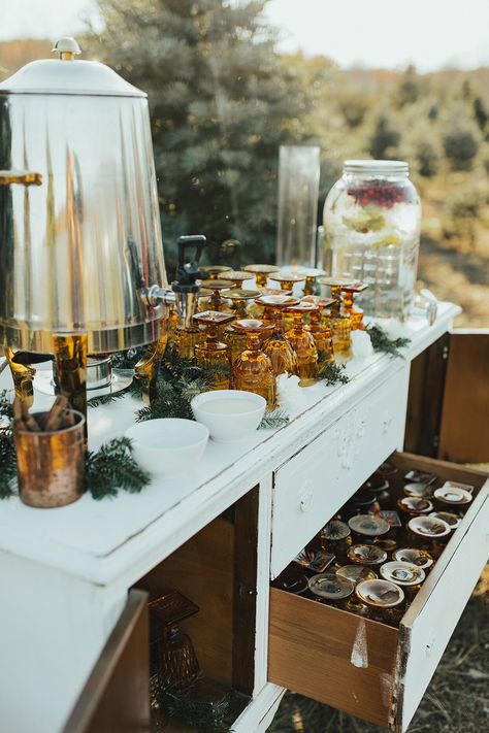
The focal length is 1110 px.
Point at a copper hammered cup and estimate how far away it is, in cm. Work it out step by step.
Location: (51, 464)
Edges: (39, 507), (72, 410)
Size in the image = √((72 − 39)² + (507 − 410)²) = 102 px
Real size ≈ 11.4 cm
Distance = focal length × real size ÷ size in the image = 1110 × 11.4 ÷ 102 = 124.1 cm
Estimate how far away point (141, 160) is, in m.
1.349
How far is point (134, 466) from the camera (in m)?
1.300
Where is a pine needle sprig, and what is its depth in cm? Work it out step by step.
Location: (113, 470)
Edges: (86, 471), (145, 471)
Size in the image = 145 − 86 = 59 px
Real size ≈ 7.0 cm
Distance = focal length × real size ÷ size in the image = 1110 × 7.0 ÷ 59 = 131.7 cm
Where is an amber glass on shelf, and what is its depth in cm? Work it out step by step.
Location: (171, 641)
Edges: (168, 591), (175, 688)
Size in the image = √((175 − 168)² + (688 − 591)²) = 97 px
Real size ≈ 13.5 cm
Distance = focal length × real size ÷ size in the image = 1110 × 13.5 ÷ 97 = 154.5 cm
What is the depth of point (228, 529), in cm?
148.7
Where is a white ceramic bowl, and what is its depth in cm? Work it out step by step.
Location: (168, 444)
Edges: (132, 444), (206, 443)
Size in the image = √((206 − 132)² + (444 − 443)²) = 74 px
Real size ≈ 9.1 cm
Distance = focal length × real size ÷ size in the image = 1110 × 9.1 ÷ 74 = 136.5 cm
